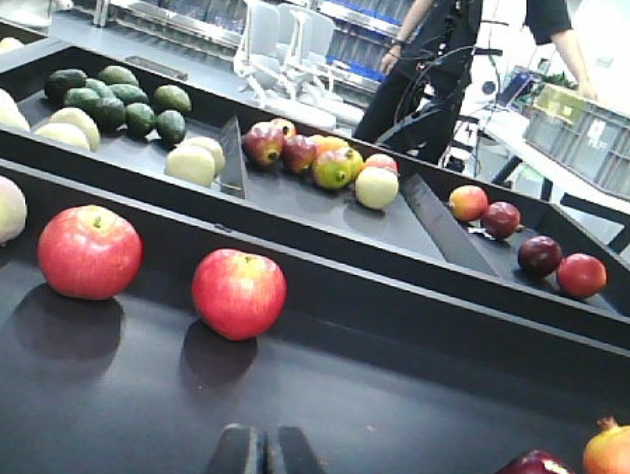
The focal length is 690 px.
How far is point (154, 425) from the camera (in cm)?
56.5
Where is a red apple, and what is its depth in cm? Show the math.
Position in the image: (88, 248)
Edge pixels: (38, 252), (142, 252)
Size in pixels = 142 - 38 = 104 px
True size: about 9.9 cm
Distance from the camera = focal length * true size / size in pixels = 690 * 9.9 / 104 = 65.7 cm
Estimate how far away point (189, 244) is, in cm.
80.6
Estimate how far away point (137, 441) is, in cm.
54.1
